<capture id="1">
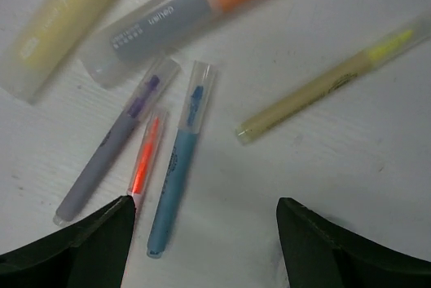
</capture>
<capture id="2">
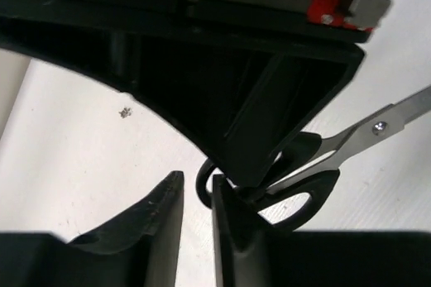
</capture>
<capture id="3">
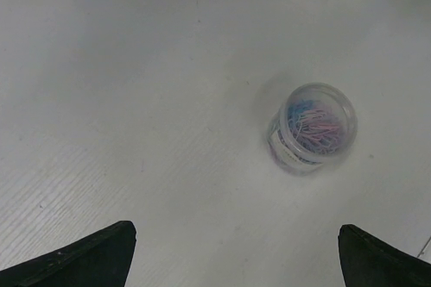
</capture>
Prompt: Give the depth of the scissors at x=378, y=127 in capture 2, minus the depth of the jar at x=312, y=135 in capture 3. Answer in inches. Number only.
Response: -4.2

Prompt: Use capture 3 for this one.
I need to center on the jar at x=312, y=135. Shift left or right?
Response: right

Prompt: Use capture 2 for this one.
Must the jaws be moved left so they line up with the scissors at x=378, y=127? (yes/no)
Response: No

